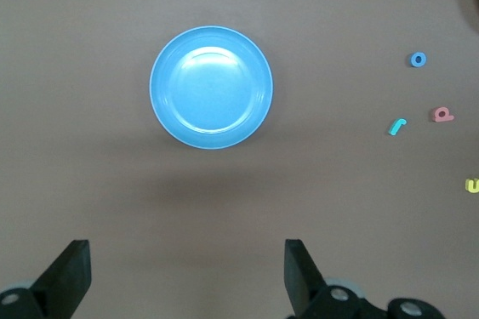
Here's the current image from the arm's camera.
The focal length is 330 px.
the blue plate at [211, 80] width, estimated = 19.7 centimetres
